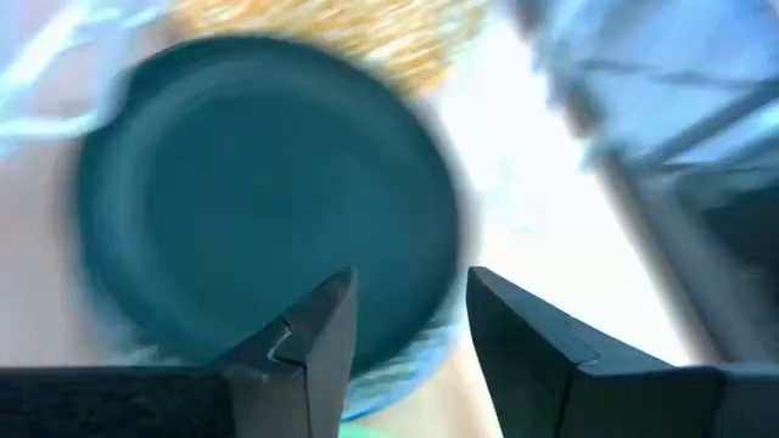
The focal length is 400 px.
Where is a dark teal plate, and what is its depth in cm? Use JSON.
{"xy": [263, 180], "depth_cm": 21.5}
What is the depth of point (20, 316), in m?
0.16
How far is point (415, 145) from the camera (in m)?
0.25
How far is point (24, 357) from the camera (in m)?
0.16
